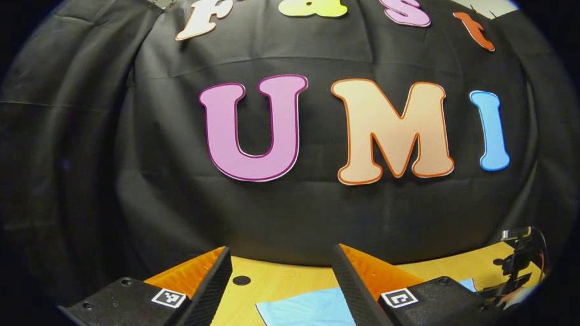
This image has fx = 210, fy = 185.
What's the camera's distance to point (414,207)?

44.5 cm

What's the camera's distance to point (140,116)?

54.9 cm

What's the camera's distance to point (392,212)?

45.9 cm

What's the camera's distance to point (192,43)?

55.1 cm

